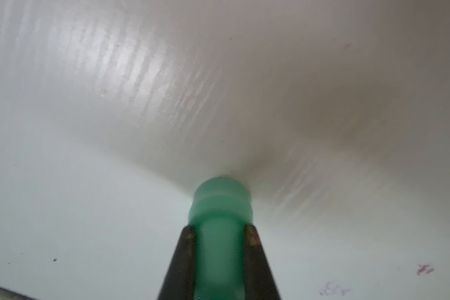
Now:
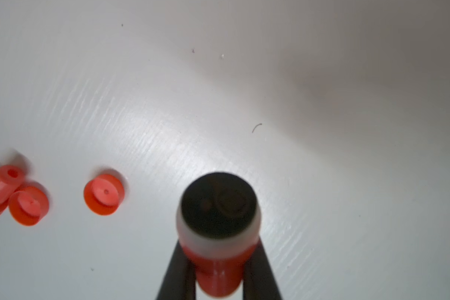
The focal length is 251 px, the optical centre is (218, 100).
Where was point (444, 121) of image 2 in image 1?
out of view
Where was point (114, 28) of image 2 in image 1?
out of view
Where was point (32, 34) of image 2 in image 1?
out of view
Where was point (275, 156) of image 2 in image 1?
out of view
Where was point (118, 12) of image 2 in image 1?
out of view
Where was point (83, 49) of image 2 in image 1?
out of view
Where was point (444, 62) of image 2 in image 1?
out of view
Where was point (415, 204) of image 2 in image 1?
out of view
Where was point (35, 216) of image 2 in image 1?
out of view
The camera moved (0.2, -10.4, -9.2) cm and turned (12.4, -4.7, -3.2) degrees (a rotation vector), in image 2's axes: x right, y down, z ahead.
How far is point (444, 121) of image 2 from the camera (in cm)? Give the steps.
In image 1: out of view, so can't triangulate
Depth: about 14.7 cm
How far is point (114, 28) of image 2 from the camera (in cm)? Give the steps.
In image 1: out of view, so can't triangulate
Depth: about 15.5 cm
